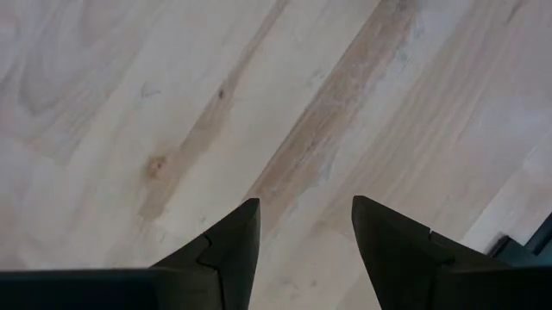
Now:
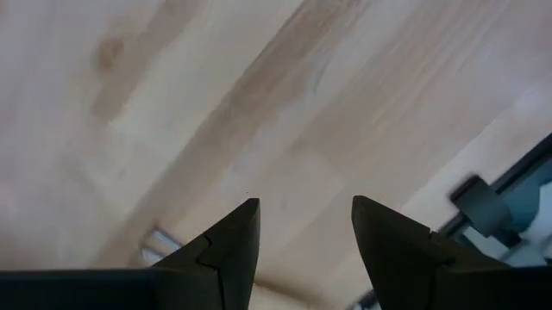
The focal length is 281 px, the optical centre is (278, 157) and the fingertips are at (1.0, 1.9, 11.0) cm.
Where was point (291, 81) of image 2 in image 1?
[305, 171]
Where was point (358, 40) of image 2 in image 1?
[360, 129]
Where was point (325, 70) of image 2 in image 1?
[334, 158]
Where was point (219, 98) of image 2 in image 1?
[245, 192]
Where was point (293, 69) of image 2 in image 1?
[306, 161]
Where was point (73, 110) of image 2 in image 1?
[124, 215]
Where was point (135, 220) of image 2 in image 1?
out of view
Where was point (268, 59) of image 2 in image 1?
[284, 155]
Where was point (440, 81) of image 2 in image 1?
[443, 151]
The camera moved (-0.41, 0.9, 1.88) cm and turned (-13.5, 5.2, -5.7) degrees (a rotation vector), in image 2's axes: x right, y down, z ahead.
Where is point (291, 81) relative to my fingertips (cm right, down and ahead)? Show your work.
Same point in image 1: (305, 171)
Lens distortion: small
Corrected for the turn = (305, 171) rotated by (13.5, -5.2, 5.7) degrees = (281, 106)
Disparity in y = 106 - 81 = 25 px
Pixels from centre = 106 - 157 = -51 px
Depth = (focal length * move down - pixels from centre * move ahead) / disparity = (281 * 0.9 - (-51) * 1.88) / 25 = (252.9 - (-95.88)) / 25 = 348.78 / 25 = 14.0 cm
Right of the camera = (x - centre x) * depth / focal length = (291 - 278) * 14.0 / 281 = 0.6 cm
Down from the camera = (y - centre y) * depth / focal length = (81 - 157) * 14.0 / 281 = -3.8 cm
From the fingertips = (right, down, depth) - fingertips = (0.6, -3.8, 14.0) - (1.0, 1.9, 11.0) = (-0.4, -5.7, 3.0) cm
Is that point where the fingertips would close? no
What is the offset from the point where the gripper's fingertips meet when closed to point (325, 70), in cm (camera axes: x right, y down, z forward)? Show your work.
Same point in image 1: (334, 158)
Lens distortion: small
Corrected for the turn = (334, 158) rotated by (13.5, -5.2, 5.7) degrees = (312, 96)
Disparity in y = 96 - 70 = 26 px
Pixels from centre = 96 - 157 = -61 px
Depth = (focal length * move down - pixels from centre * move ahead) / disparity = (281 * 0.9 - (-61) * 1.88) / 26 = (252.9 - (-114.68)) / 26 = 367.58 / 26 = 14.1 cm
Right of the camera = (x - centre x) * depth / focal length = (325 - 278) * 14.1 / 281 = 2.4 cm
Down from the camera = (y - centre y) * depth / focal length = (70 - 157) * 14.1 / 281 = -4.4 cm
From the fingertips = (right, down, depth) - fingertips = (2.4, -4.4, 14.1) - (1.0, 1.9, 11.0) = (1.4, -6.3, 3.1) cm
Is that point where the fingertips would close? no
